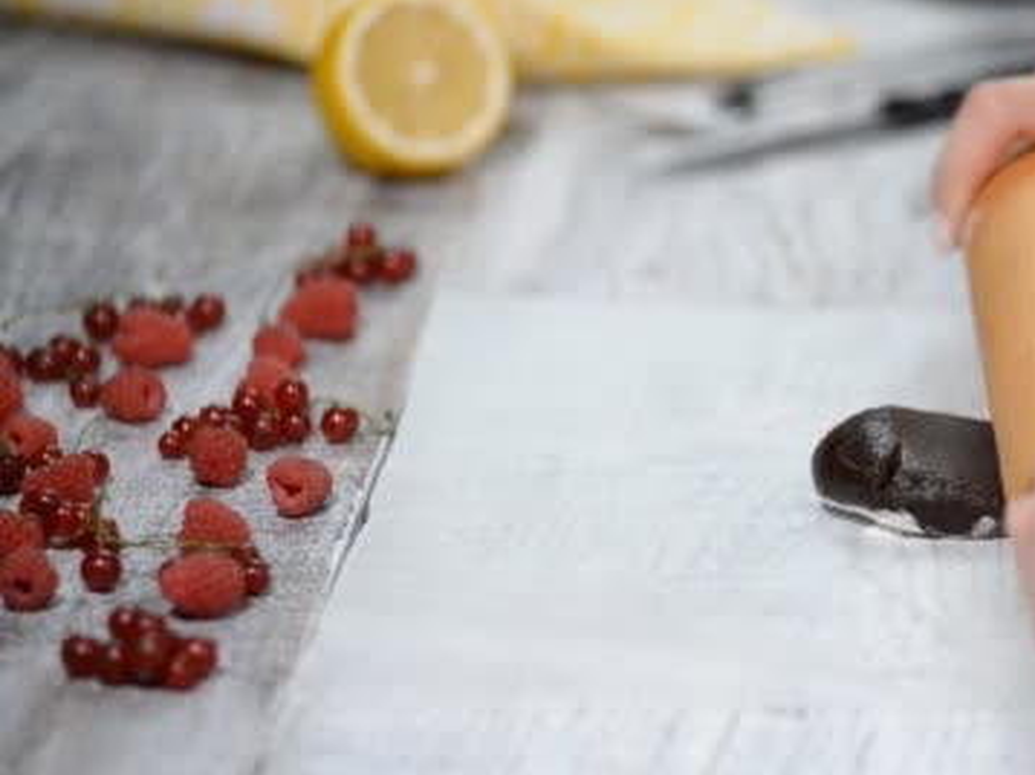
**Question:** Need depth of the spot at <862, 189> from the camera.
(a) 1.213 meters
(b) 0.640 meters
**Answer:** a

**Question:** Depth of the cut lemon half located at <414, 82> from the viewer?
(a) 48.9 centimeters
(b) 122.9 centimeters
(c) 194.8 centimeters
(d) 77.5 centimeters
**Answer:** b

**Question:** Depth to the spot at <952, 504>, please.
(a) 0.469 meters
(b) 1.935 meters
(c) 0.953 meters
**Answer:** c

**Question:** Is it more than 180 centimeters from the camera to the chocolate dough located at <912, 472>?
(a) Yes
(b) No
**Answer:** b

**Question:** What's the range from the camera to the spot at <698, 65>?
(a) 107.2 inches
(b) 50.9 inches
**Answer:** b

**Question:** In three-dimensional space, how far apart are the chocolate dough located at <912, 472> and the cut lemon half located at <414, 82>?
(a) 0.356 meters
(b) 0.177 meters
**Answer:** a

